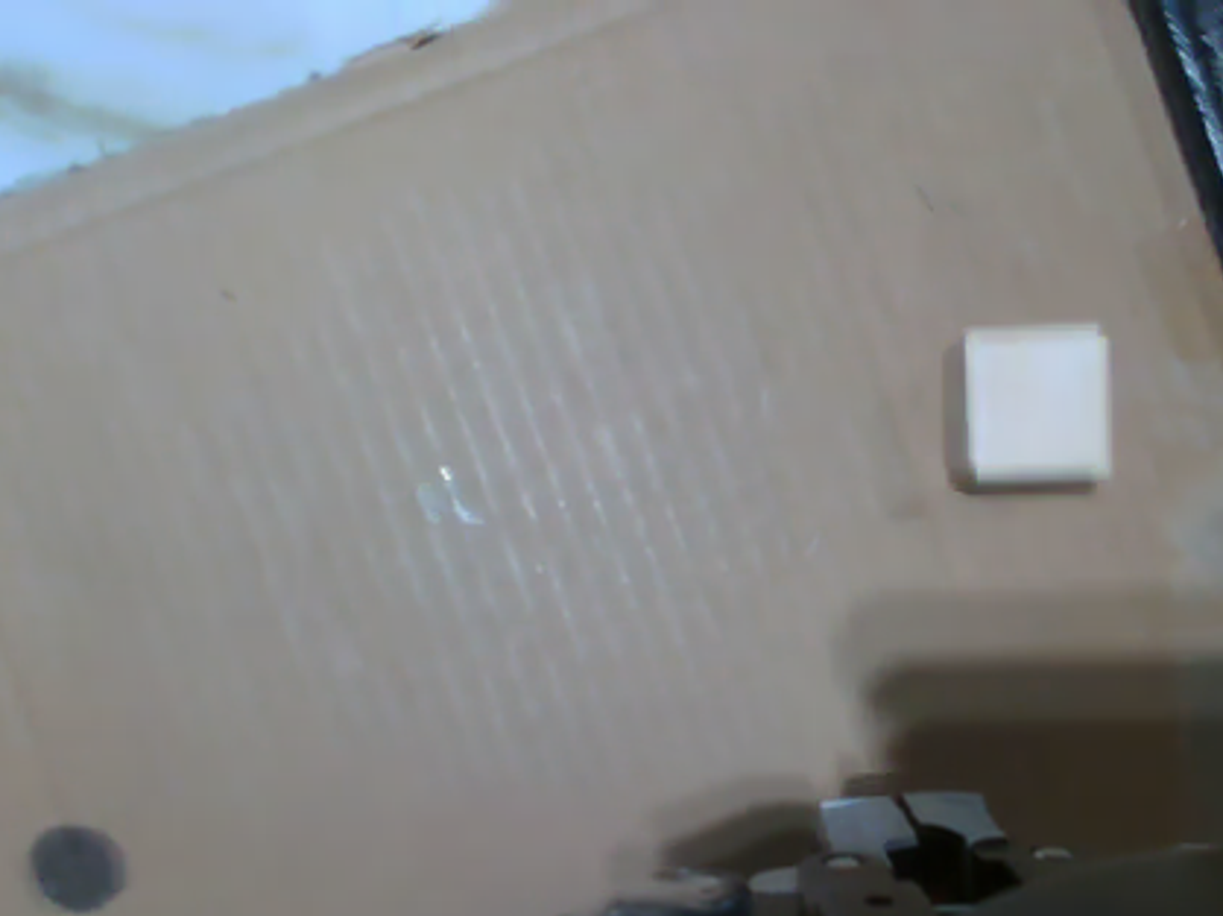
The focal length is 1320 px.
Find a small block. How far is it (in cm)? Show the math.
Location: (1040, 443)
Endpoints: (1031, 329), (1031, 487)
Size in the image = 487 - 329 = 158 px
Actual size ≈ 3.4 cm
Distance = focal length × actual size / size in the image = 1320 × 3.4 / 158 = 28.4 cm
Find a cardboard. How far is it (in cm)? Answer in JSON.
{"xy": [349, 531], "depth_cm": 31.7}
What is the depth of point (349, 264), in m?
0.32
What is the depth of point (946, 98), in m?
0.32
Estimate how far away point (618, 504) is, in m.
0.32
